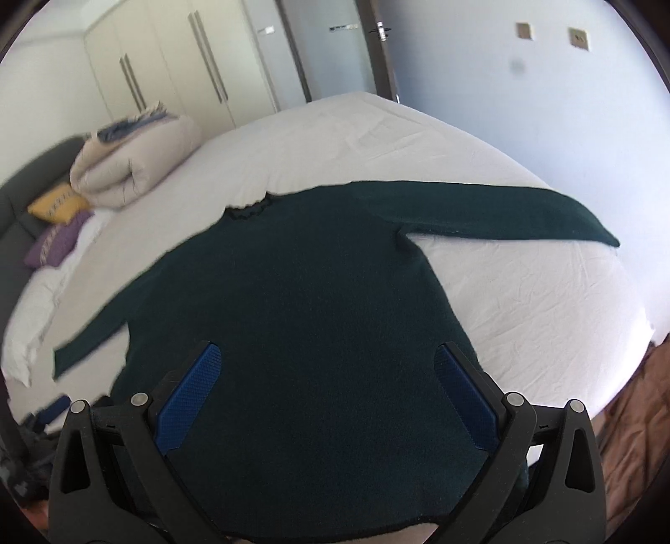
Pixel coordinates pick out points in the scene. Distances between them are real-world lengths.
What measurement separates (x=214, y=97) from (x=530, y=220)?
2627 mm

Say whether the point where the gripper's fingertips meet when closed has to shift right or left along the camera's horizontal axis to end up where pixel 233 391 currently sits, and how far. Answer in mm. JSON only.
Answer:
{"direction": "left", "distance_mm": 137}

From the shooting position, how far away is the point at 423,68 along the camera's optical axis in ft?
4.404

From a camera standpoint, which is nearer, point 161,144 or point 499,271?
point 499,271

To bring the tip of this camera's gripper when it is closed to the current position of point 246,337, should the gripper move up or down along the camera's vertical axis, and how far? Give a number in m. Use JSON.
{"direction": "down", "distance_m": 0.059}

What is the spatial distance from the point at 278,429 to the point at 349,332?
0.156 metres

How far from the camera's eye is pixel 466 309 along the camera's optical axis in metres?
0.321

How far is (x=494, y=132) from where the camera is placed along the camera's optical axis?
1109 millimetres

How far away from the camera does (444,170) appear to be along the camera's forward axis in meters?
0.553

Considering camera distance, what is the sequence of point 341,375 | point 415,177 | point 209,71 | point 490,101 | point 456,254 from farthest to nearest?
1. point 209,71
2. point 490,101
3. point 415,177
4. point 456,254
5. point 341,375

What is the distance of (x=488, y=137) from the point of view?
118.1cm

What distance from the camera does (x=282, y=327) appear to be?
1.184 feet

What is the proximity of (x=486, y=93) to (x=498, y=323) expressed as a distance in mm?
1426

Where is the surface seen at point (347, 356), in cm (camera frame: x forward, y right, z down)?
(31.3, 1.7, 10.4)

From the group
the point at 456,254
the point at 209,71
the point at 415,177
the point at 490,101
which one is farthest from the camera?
the point at 209,71

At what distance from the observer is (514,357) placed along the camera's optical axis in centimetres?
25.5

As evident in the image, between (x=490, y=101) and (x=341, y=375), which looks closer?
(x=341, y=375)

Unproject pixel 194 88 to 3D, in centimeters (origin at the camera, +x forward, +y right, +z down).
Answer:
(172.5, -132.9, -176.3)

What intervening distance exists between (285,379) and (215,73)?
2.622 meters

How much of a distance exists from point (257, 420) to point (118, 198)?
4.673 ft

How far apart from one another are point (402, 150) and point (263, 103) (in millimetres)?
2018

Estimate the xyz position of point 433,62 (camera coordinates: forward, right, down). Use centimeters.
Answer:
(122.7, 68.0, -144.0)

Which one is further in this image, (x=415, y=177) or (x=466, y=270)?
(x=415, y=177)

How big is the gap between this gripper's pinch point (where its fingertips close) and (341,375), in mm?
189

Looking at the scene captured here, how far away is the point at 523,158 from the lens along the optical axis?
999 millimetres

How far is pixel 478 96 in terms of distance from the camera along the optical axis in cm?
106.0

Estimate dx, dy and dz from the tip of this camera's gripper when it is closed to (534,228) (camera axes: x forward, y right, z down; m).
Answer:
(0.237, 0.368, -0.120)
